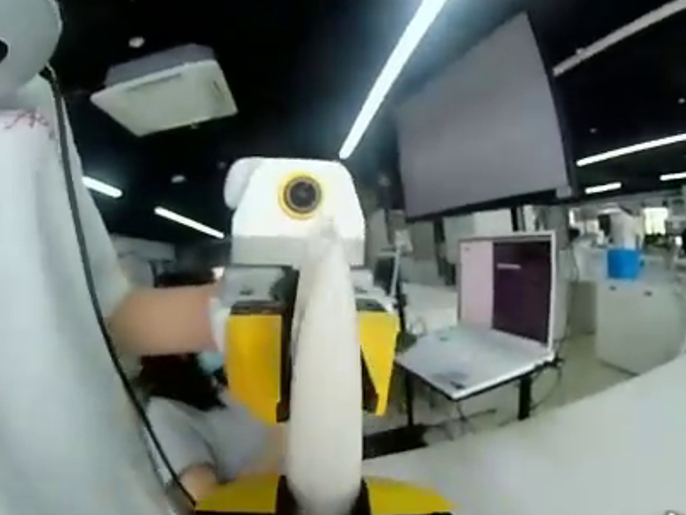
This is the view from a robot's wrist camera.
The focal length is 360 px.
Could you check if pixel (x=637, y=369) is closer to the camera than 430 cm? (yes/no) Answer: Yes
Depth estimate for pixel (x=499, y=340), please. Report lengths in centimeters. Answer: Estimated at 74.6 cm.
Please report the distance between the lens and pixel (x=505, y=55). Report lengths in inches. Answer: I'd estimate 22.2 in.
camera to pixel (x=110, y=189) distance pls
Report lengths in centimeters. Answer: Depth: 409.6 cm.
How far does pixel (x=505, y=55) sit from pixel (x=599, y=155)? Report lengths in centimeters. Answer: Straight line: 526.6 cm.
